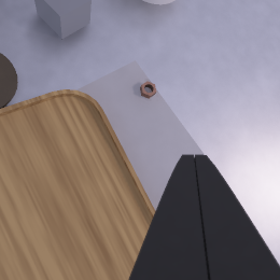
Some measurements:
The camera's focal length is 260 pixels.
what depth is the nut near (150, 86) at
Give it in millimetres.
363mm.
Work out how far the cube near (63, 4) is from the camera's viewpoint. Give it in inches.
12.6in.
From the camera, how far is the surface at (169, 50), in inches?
15.3in.
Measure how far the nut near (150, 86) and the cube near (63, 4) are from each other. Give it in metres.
0.141m.
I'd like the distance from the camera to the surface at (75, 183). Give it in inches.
12.5in.
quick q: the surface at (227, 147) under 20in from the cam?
Yes.
